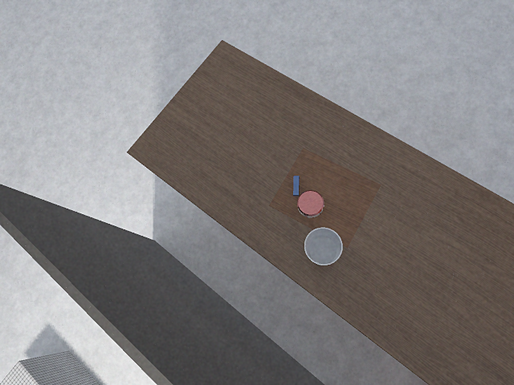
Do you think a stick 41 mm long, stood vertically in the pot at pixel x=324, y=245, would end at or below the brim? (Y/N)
Y.

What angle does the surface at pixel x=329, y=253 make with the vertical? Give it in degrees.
90

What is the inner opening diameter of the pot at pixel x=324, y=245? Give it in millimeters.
102

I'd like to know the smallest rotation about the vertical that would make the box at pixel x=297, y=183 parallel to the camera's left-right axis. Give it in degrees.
87

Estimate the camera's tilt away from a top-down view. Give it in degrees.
19

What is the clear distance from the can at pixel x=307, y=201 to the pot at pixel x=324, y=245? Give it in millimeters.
58

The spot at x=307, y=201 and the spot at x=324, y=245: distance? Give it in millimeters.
145

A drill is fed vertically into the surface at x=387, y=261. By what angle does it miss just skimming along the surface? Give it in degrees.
90

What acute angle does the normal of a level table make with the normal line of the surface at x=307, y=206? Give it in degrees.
0

